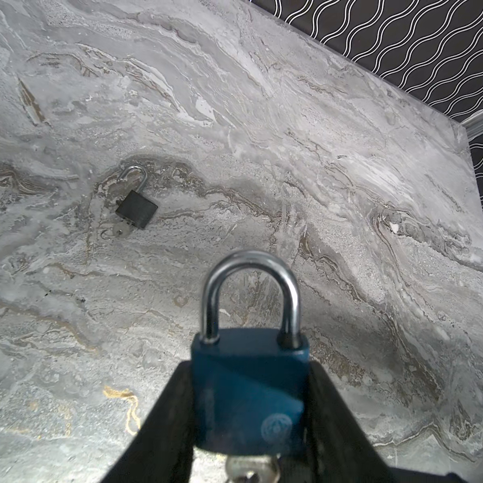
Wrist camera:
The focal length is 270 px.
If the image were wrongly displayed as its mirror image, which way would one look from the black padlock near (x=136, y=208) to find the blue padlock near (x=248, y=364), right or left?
Left
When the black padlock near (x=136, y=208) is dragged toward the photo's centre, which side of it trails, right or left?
Left
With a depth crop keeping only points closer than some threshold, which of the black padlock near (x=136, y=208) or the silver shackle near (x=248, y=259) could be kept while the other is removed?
The silver shackle
